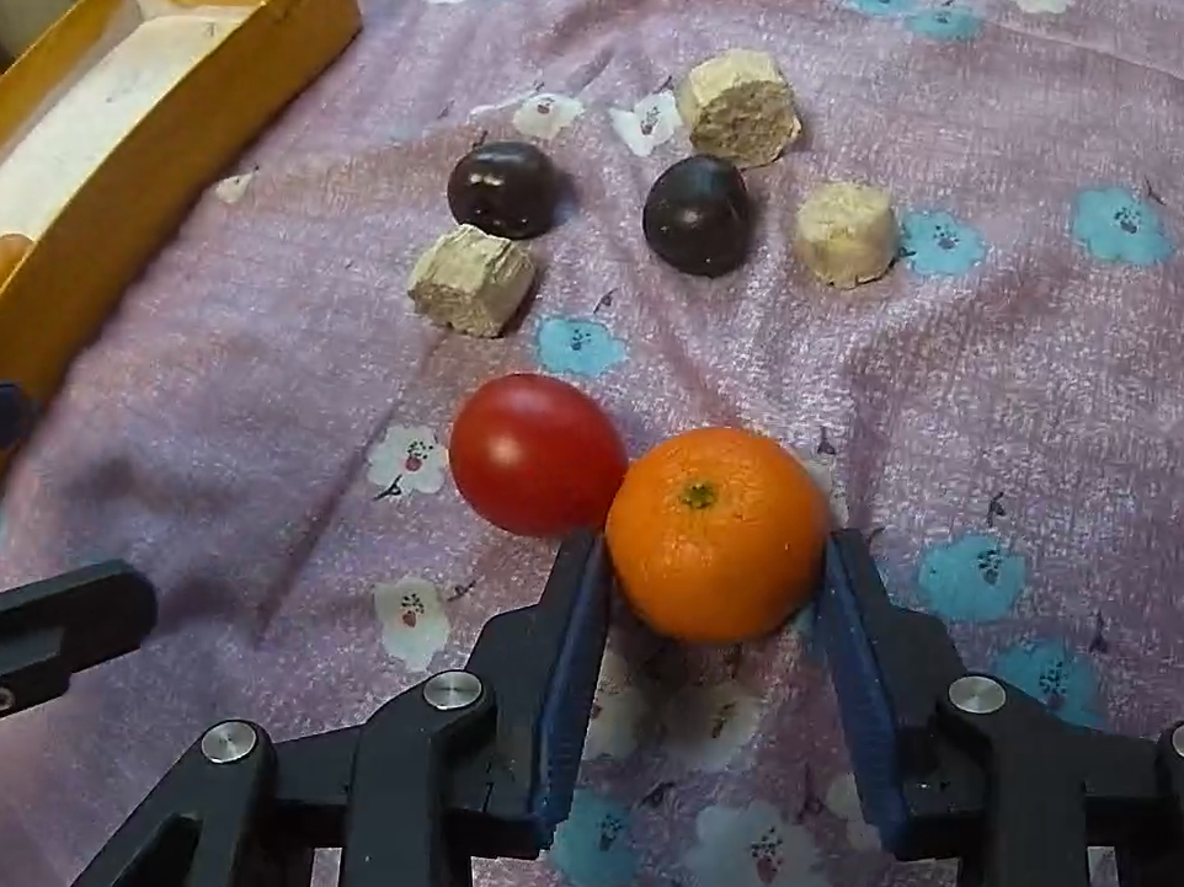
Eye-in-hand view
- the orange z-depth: 11 centimetres
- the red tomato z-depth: 13 centimetres
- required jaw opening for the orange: 3 centimetres
